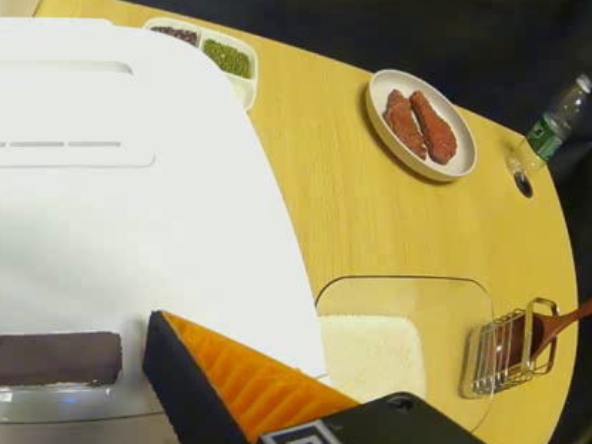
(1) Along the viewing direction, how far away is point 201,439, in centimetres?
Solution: 11.1
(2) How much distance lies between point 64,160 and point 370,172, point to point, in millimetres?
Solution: 421
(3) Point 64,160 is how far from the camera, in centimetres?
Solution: 17.7
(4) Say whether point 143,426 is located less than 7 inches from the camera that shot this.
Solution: yes
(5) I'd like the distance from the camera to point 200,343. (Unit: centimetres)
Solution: 14.4
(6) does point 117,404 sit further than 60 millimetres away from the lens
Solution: yes
